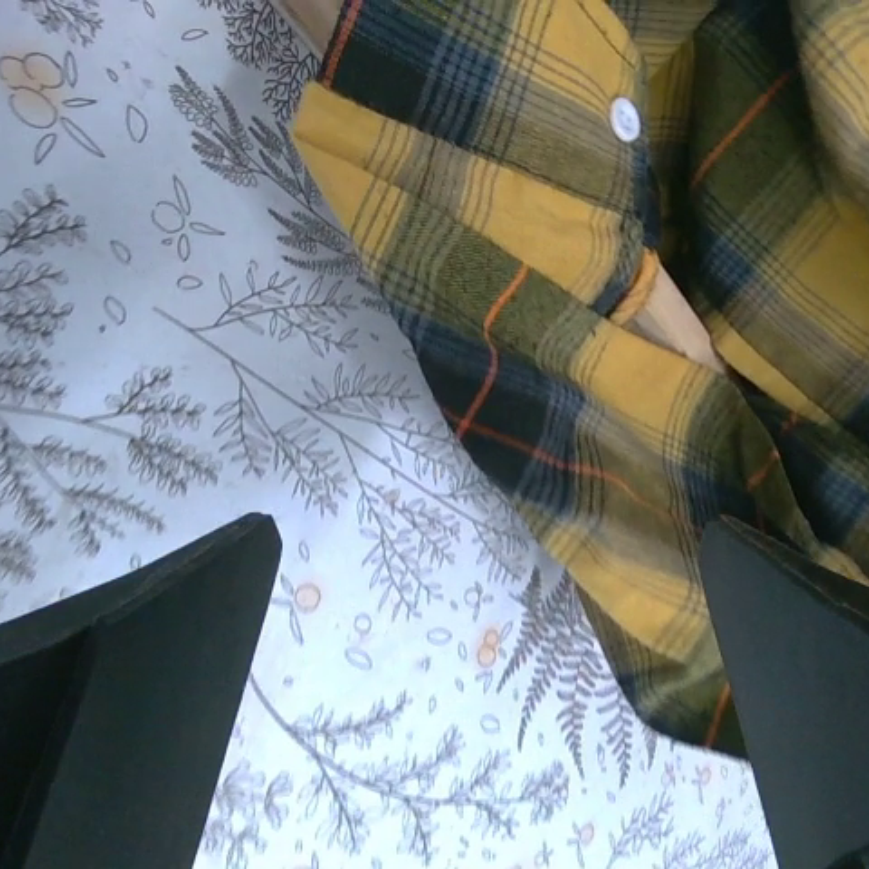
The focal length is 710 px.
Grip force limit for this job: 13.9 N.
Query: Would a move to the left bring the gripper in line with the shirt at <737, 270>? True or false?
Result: False.
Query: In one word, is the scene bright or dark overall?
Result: Bright
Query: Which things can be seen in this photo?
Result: A plaid garment with a button, a pale wooden-looking bar, a surface printed with plants, and two dark gripper fingers.
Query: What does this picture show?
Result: A gripper's two dark fingers reach toward a yellow, green and navy plaid garment lying over a white surface printed with leaves and branches.
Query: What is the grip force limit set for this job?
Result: The grip force limit is 13.9 N.
